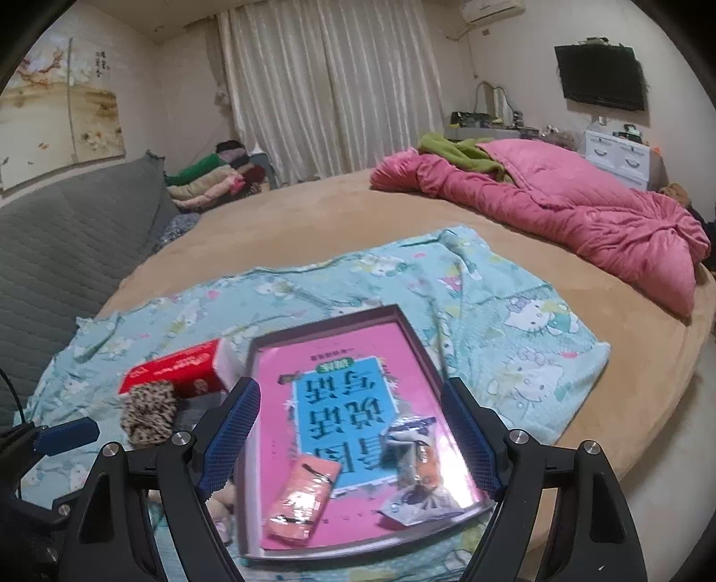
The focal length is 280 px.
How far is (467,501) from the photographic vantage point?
0.606 feet

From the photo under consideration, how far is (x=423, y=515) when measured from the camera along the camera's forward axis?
173mm

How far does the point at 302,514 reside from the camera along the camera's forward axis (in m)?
0.185

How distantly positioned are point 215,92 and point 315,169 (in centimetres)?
142.3

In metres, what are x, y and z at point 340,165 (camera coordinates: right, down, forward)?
(-0.135, -1.467, 2.624)

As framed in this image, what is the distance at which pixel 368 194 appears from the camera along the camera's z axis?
109.2 centimetres

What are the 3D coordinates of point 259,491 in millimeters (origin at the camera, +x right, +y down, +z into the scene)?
(-95, 188, 224)

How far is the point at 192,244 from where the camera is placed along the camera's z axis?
1.002 metres

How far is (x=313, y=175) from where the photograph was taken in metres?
2.613

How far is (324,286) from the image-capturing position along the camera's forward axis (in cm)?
54.2

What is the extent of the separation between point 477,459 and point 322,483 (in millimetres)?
193

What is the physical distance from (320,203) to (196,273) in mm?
593

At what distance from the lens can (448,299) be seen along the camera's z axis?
1.382ft

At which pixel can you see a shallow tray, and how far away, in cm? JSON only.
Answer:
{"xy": [405, 325], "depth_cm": 37.5}

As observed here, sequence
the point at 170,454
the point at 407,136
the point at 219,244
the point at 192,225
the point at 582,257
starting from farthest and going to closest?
the point at 407,136, the point at 192,225, the point at 219,244, the point at 582,257, the point at 170,454

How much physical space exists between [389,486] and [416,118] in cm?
326.3

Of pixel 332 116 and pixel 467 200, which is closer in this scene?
pixel 467 200

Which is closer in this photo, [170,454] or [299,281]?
[170,454]
